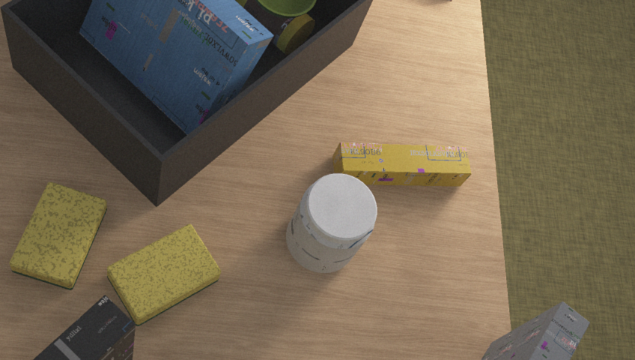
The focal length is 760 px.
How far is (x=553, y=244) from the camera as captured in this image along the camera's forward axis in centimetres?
186.0

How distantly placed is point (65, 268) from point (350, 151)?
0.373m

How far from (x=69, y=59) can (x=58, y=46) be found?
0.96 inches

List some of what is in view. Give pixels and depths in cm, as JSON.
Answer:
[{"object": "box", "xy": [403, 164], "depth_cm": 98.1}, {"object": "sponge", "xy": [163, 274], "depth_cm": 85.2}]

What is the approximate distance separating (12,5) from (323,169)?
0.420m

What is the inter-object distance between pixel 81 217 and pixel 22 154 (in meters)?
0.121

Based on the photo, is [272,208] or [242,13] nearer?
[242,13]

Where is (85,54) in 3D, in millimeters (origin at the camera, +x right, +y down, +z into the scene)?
(-301, -163, 984)

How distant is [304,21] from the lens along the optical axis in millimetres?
1015

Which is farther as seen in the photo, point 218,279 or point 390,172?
point 390,172

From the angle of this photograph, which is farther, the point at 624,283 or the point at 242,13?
the point at 624,283

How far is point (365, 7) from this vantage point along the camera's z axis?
3.298 feet

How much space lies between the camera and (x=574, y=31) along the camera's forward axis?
86.56 inches

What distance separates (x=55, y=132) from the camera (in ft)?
3.051

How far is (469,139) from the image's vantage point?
3.520 feet

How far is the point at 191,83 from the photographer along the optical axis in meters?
0.908

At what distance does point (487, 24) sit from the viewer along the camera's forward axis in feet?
6.992

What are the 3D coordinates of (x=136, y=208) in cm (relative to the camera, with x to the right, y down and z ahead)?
(-21.8, 3.4, 91.2)
